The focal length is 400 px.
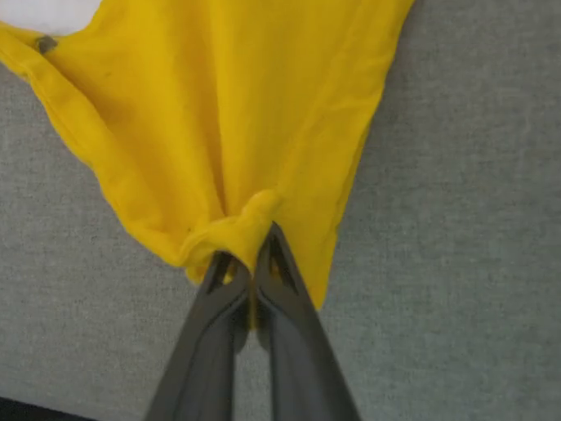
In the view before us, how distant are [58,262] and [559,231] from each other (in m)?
0.189

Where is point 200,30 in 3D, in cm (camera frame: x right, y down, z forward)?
(-2.8, -6.3, 13.4)

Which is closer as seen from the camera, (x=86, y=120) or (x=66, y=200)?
(x=86, y=120)

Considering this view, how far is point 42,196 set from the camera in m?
0.172

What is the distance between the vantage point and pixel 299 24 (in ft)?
0.405

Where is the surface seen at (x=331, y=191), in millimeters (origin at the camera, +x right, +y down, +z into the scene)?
(15, -6, 125)

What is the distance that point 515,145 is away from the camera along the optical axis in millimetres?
126

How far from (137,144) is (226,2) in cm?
6.1

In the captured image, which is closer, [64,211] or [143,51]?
[143,51]

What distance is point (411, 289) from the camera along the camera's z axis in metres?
0.137

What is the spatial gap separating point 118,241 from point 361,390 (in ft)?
0.357

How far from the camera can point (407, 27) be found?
5.10 inches

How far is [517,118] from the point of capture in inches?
4.93

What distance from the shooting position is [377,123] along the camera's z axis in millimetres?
134

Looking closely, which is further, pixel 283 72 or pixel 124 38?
pixel 124 38

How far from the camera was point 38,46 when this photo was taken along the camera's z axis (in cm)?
15.6

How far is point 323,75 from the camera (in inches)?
4.94

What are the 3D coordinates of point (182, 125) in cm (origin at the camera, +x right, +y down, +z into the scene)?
(-3.4, -2.9, 13.3)

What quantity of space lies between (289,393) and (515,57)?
0.120 m

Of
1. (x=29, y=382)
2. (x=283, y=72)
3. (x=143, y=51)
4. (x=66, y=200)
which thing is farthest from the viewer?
(x=29, y=382)

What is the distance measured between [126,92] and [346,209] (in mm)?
94

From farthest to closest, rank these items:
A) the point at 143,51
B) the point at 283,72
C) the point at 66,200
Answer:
the point at 66,200 → the point at 143,51 → the point at 283,72

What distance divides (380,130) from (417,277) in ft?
0.163
